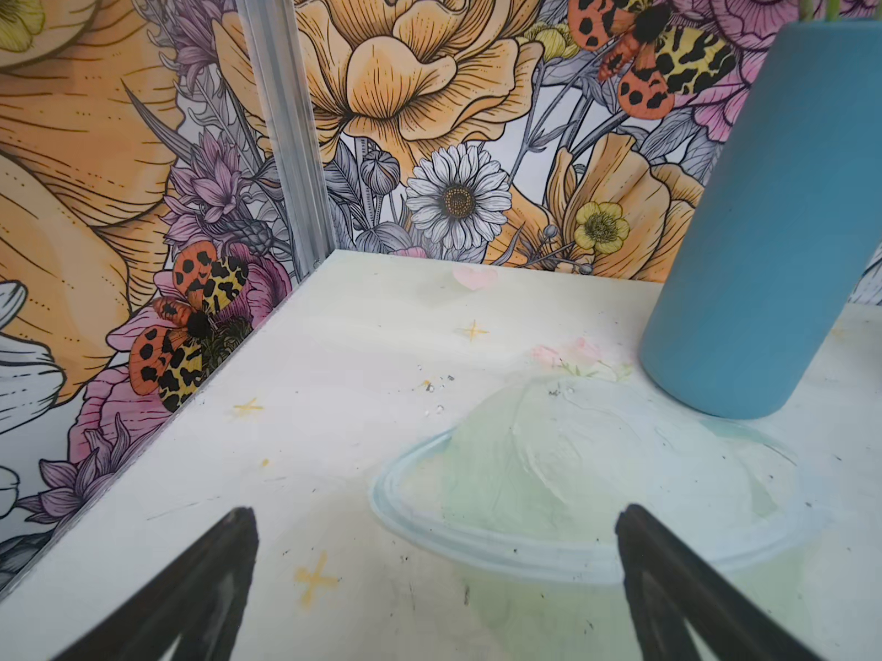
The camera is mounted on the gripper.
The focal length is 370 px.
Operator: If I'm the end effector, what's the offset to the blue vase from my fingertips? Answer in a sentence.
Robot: In gripper coordinates, the offset from the fingertips to the blue vase is 18.3 centimetres to the right, 9.4 centimetres up and 12.7 centimetres forward.
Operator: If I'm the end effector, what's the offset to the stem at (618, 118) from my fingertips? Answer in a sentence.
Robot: In gripper coordinates, the offset from the fingertips to the stem at (618, 118) is 17.5 centimetres to the right, 8.9 centimetres up and 34.4 centimetres forward.
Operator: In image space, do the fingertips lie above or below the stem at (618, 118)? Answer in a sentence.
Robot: In the photo, the fingertips are below the stem at (618, 118).
